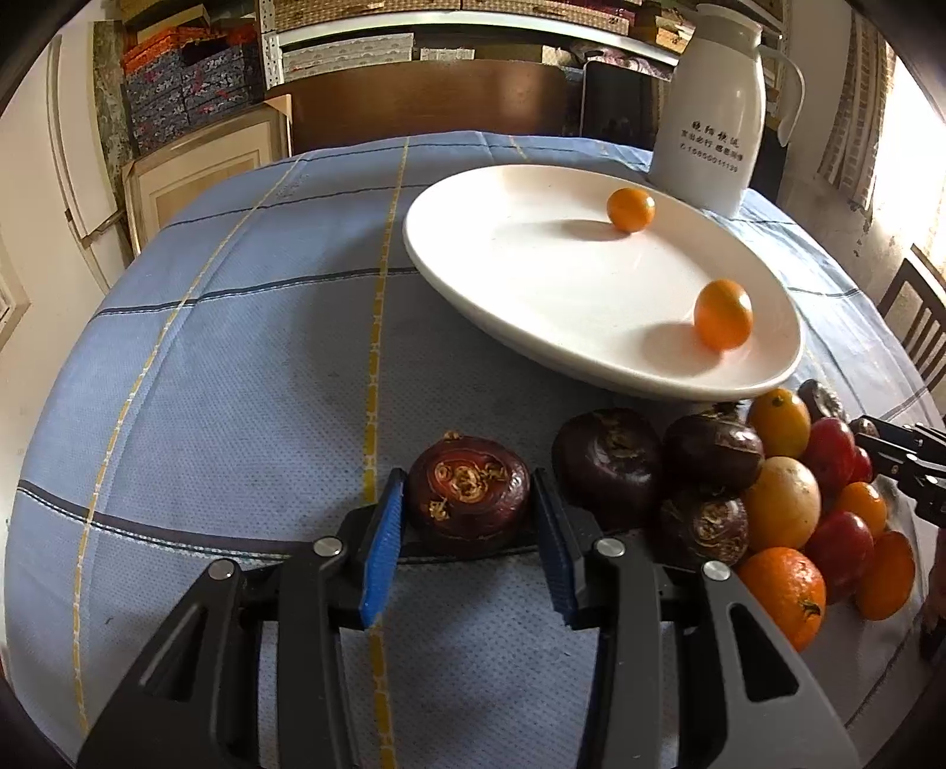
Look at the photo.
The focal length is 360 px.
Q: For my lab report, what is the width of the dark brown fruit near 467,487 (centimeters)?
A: 3.7 cm.
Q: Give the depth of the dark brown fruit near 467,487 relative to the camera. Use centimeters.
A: 10.6 cm.
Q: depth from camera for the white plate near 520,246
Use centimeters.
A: 22.1 cm.
